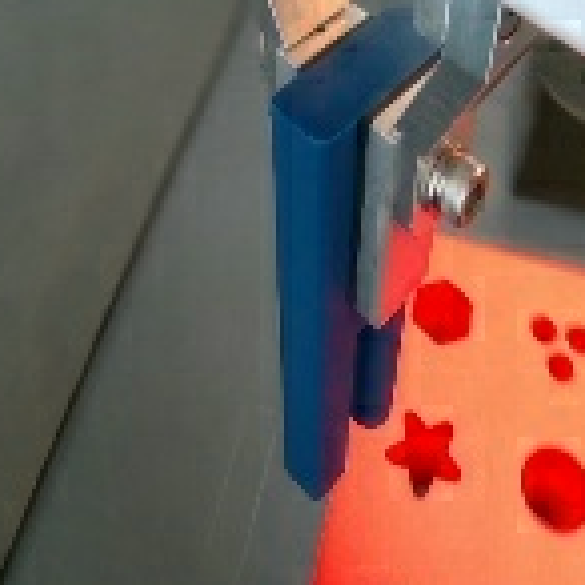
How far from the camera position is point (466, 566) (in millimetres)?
279

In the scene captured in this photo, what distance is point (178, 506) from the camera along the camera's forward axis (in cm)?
34.9

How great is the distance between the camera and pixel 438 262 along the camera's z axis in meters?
0.369

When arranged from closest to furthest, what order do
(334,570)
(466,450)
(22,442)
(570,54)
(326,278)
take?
(326,278)
(334,570)
(466,450)
(22,442)
(570,54)

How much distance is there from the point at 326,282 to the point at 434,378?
210mm

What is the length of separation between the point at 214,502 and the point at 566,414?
0.194 metres

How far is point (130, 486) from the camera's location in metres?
0.355

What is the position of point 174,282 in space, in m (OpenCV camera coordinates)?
(-0.079, -0.004, 0.428)

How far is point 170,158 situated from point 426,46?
14.36 inches

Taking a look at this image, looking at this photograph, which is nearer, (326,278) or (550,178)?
(326,278)

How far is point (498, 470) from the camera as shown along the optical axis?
30.3cm

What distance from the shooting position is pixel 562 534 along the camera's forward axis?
11.26 inches

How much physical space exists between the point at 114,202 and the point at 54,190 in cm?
4.2

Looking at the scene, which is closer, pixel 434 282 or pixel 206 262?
pixel 434 282

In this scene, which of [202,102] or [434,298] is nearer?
[434,298]

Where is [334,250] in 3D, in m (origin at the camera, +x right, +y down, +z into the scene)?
(0.009, -0.006, 0.130)

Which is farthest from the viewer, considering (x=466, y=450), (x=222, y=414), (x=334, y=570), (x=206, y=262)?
(x=206, y=262)

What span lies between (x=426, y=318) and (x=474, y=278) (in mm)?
33

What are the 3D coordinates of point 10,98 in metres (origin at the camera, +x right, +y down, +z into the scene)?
(-0.169, -0.087, 0.390)

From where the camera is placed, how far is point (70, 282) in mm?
391

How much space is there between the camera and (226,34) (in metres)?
0.554

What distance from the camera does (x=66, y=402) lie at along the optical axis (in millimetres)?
373

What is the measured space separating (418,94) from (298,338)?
0.051 meters
